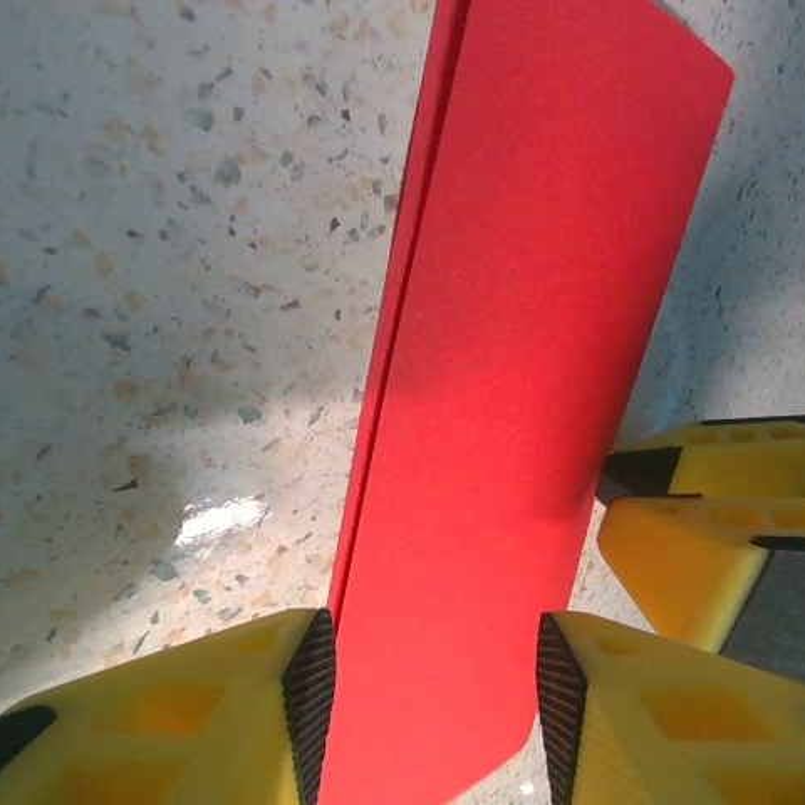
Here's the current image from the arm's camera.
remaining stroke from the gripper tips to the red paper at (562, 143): 7.3 cm
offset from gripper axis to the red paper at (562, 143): Right: 2.5 cm, up: 6.0 cm
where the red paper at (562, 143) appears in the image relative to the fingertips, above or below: Above
